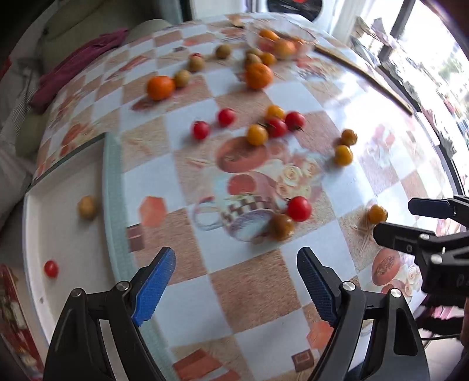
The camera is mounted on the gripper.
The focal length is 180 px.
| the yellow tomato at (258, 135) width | 2.1 cm |
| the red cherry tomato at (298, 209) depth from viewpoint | 14.3 cm |
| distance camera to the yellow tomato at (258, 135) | 16.4 cm |
